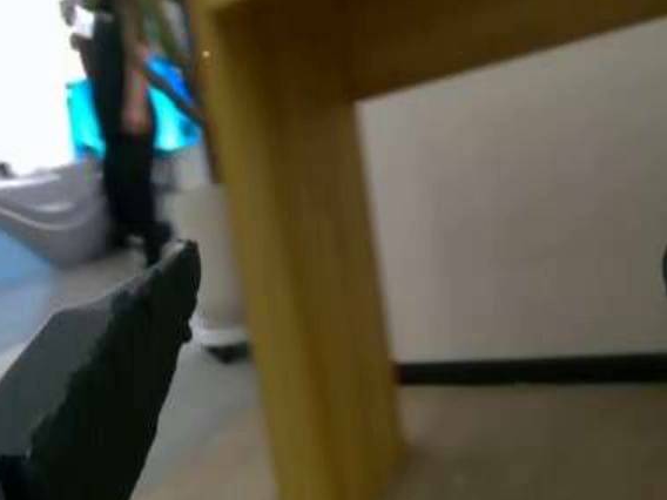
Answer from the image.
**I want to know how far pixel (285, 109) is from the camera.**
About 91.4 cm.

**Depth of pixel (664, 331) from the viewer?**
About 112.5 cm.

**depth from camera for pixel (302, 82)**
About 95.5 cm.

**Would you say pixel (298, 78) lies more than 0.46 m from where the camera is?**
Yes.

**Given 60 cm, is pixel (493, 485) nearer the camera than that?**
No.

